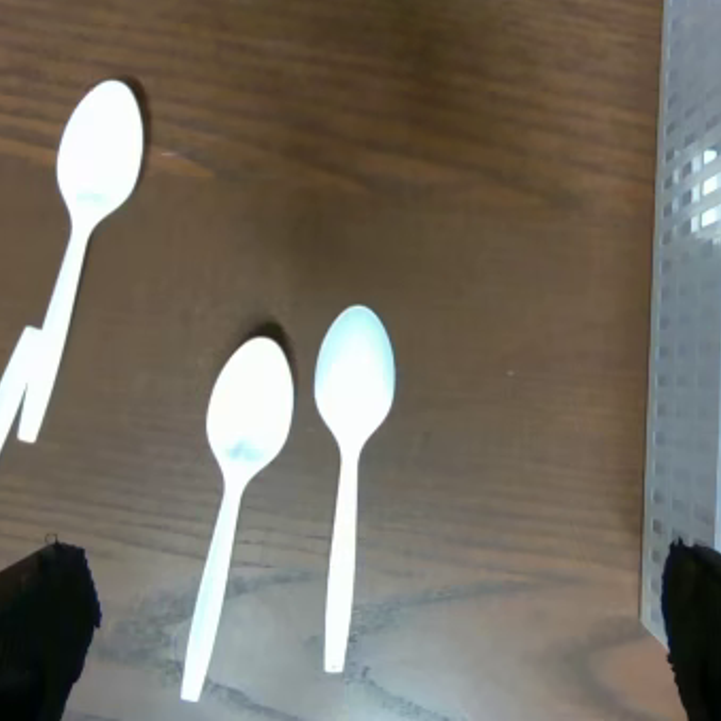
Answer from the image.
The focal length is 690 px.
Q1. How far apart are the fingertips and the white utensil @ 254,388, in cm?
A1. 22.5 centimeters

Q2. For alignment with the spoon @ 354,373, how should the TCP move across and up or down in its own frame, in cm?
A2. 0.7 centimeters left; 8.5 centimeters down

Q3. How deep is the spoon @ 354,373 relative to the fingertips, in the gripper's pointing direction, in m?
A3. 0.213 meters

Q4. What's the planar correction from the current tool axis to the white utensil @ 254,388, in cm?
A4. 5.2 centimeters left; 8.6 centimeters down

